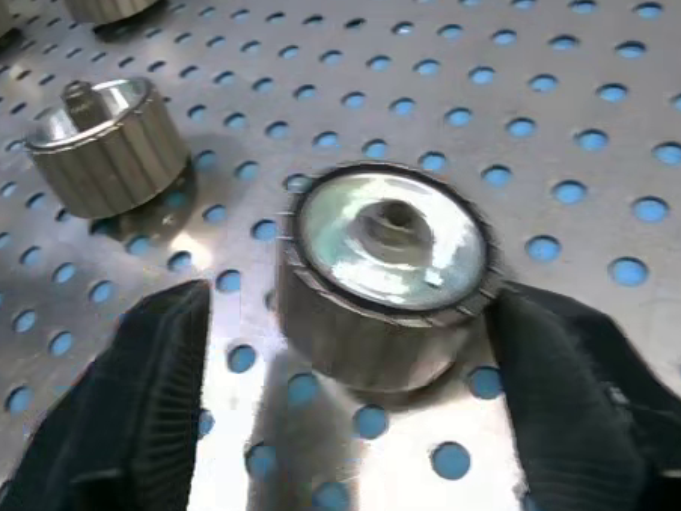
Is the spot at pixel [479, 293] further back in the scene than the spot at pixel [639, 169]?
No
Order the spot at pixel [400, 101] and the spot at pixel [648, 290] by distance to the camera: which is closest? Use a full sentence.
For the spot at pixel [400, 101] versus the spot at pixel [648, 290], closer to the camera is the spot at pixel [648, 290].
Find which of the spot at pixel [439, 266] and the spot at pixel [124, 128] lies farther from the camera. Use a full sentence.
Seen from the camera, of the spot at pixel [439, 266] and the spot at pixel [124, 128] the further one is the spot at pixel [124, 128].
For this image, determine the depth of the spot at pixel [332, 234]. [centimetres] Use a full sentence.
The estimated depth of the spot at pixel [332, 234] from the camera is 10.9 cm.
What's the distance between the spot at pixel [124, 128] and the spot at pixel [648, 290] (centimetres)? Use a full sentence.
The straight-line distance between the spot at pixel [124, 128] and the spot at pixel [648, 290] is 12.8 cm.
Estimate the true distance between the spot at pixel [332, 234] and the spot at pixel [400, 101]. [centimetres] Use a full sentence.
Between the spot at pixel [332, 234] and the spot at pixel [400, 101], the distance is 7.8 cm.
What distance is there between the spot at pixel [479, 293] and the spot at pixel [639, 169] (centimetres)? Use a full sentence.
The straight-line distance between the spot at pixel [479, 293] and the spot at pixel [639, 169] is 6.3 cm.
